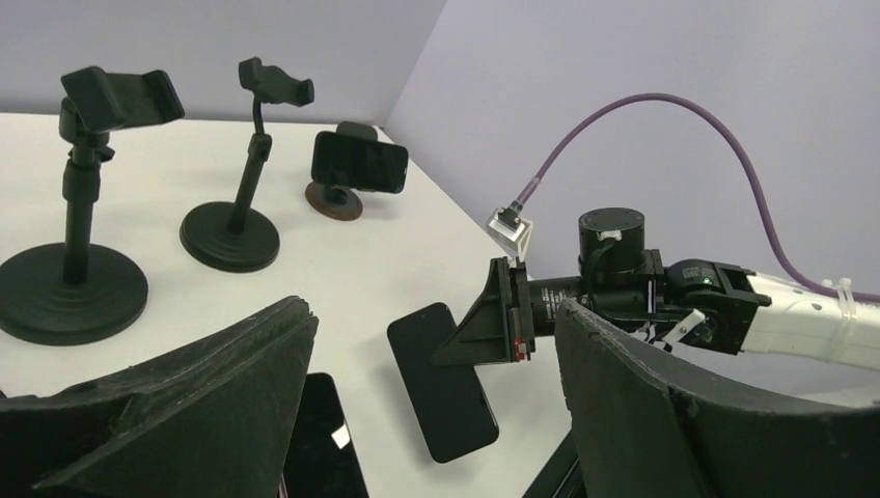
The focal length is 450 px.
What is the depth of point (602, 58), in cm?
74.5
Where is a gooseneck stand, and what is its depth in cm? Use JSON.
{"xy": [72, 284], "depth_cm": 39.5}
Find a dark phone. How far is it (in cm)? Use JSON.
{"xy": [444, 388], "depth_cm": 44.5}
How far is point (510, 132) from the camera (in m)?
0.87
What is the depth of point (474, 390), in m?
0.44
